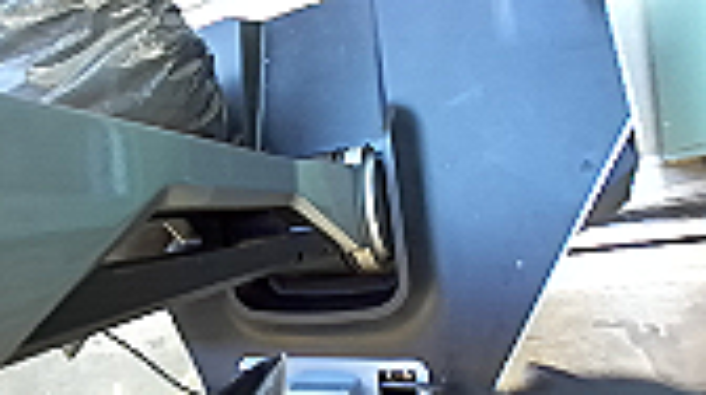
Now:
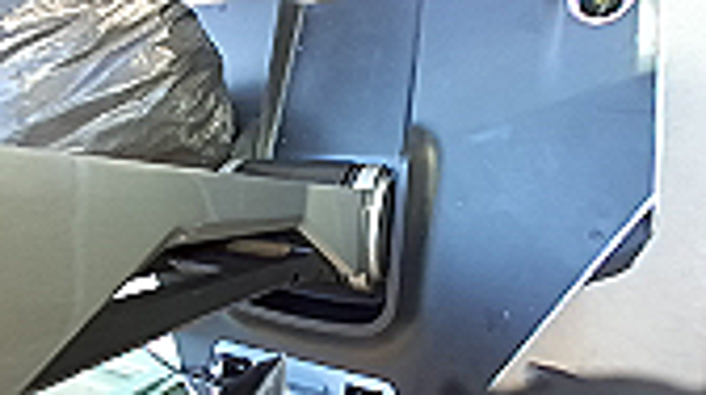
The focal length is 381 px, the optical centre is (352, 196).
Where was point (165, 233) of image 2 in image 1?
[157, 190]
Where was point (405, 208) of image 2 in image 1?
[397, 181]
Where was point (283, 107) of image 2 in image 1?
[263, 116]
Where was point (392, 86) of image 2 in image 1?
[362, 75]
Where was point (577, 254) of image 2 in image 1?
[574, 188]
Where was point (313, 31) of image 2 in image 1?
[277, 43]
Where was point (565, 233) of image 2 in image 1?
[556, 172]
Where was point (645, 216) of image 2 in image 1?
[628, 139]
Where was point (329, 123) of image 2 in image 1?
[310, 124]
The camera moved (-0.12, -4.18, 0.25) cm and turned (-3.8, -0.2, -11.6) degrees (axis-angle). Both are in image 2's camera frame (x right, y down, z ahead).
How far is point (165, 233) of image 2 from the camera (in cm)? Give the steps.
Match in image 1: (157, 190)
Lens distortion: small
Without the rotation = (157, 190) rotated by (3.8, 0.2, 11.6) degrees = (165, 126)
Parallax in y = 126 - 233 = -107 px
Pixels from centre = 126 - 196 = -70 px
Depth = (focal length · move down - pixels from centre · move ahead) / parallax = (381 · (-4.18) - (-70) · 0.25) / (-107) = (-1592.58 - (-17.5)) / (-107) = -1575.08 / (-107) = 14.7 cm
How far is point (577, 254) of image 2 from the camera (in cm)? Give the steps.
Match in image 1: (574, 188)
Lens distortion: small
Without the rotation = (574, 188) rotated by (3.8, 0.2, 11.6) degrees = (575, 208)
Parallax in y = 208 - 254 = -46 px
Pixels from centre = 208 - 196 = 12 px
Depth = (focal length · move down - pixels from centre · move ahead) / parallax = (381 · (-4.18) - 12 · 0.25) / (-46) = (-1592.58 - 3) / (-46) = -1595.58 / (-46) = 34.7 cm
